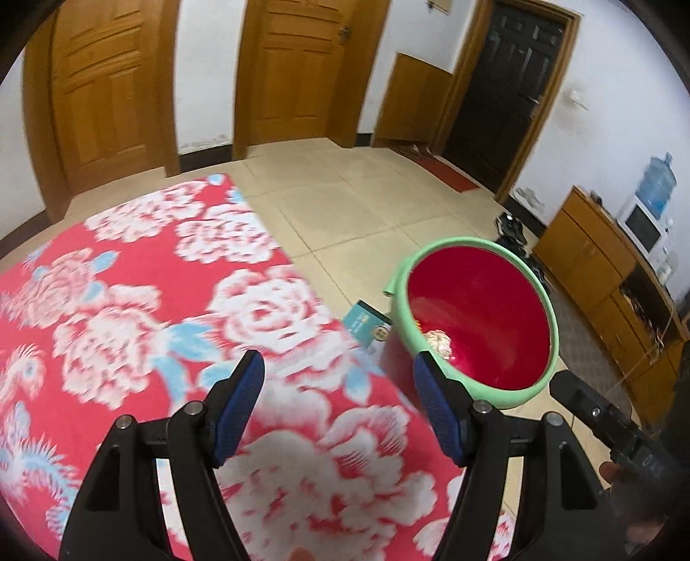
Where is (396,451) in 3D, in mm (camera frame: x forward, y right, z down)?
(151, 37, 112)

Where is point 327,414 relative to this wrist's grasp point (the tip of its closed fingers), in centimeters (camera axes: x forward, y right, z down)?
(3.2, -1.0, 5.1)

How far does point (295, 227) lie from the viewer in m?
1.151

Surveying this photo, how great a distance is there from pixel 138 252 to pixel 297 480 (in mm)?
259

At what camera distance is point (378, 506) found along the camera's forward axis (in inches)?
4.86

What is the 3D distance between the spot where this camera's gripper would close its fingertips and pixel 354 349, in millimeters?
69

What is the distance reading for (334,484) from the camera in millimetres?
131

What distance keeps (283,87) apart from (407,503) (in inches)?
81.65

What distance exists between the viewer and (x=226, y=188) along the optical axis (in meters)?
0.313

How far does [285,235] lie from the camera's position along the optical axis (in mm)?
1106

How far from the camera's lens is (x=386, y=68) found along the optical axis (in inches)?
58.26

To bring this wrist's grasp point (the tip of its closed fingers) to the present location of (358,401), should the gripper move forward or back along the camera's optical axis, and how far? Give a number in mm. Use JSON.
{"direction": "forward", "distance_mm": 41}

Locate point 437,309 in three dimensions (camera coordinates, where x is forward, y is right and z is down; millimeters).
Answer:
(466, 175, 43)

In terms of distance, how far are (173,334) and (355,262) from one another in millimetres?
931

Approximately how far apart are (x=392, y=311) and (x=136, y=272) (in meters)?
0.277

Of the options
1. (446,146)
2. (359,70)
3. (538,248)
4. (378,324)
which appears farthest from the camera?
(446,146)

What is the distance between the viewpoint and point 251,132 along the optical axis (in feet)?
5.218

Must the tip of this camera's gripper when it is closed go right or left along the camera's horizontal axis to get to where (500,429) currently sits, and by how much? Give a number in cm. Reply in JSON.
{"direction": "right", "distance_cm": 4.8}

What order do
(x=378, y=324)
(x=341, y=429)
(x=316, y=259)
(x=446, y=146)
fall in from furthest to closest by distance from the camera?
(x=446, y=146) > (x=316, y=259) > (x=378, y=324) > (x=341, y=429)

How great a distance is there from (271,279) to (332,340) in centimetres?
7.9

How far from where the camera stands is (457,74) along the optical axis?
1668 mm

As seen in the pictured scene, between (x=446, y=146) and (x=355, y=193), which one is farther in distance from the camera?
(x=446, y=146)

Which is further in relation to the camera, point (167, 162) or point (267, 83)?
point (267, 83)

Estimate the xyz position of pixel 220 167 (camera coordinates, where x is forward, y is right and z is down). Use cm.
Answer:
(141.4, -75.6, -73.7)

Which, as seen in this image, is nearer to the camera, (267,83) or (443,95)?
(267,83)

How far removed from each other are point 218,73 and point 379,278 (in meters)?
1.405

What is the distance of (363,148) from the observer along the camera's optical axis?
197.3 cm
